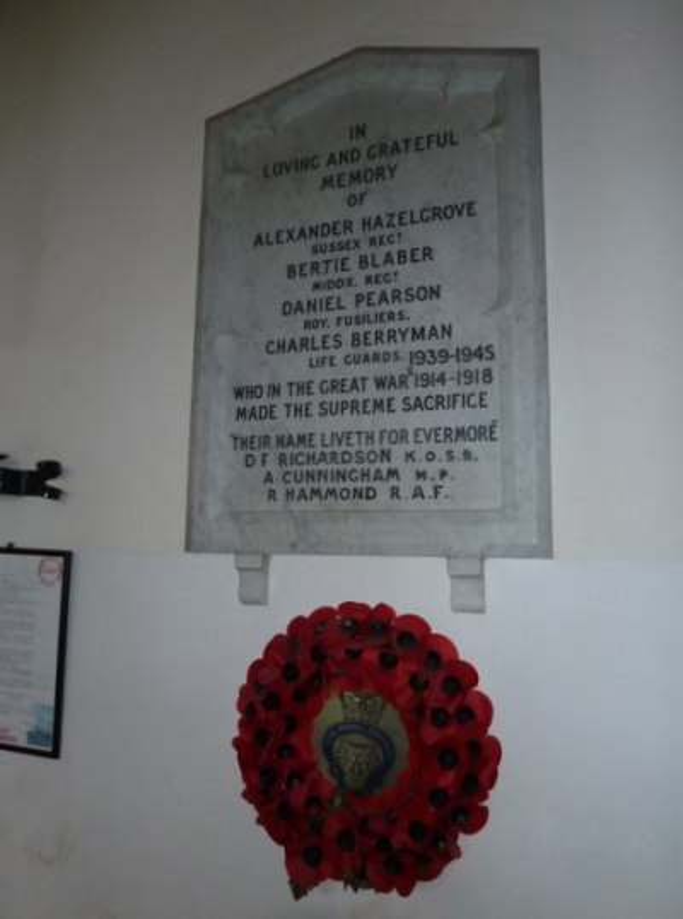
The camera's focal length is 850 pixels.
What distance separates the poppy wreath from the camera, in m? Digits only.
1.28
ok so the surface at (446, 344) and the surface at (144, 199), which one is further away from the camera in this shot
surface at (144, 199)
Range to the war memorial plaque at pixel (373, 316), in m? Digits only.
1.39
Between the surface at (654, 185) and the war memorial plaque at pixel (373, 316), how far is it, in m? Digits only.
0.47
